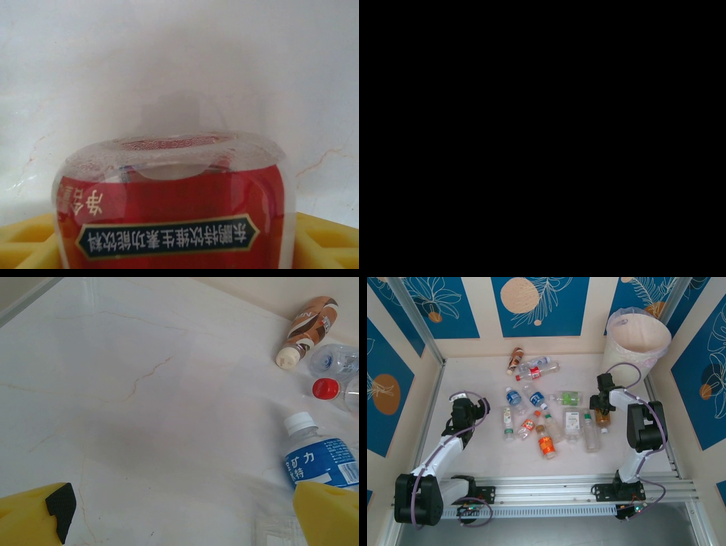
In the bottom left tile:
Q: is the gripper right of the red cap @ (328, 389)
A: No
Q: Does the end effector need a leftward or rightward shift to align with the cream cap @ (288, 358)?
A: Right
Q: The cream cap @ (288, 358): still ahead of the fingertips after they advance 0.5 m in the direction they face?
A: No
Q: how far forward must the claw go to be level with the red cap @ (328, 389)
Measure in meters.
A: Approximately 0.211 m
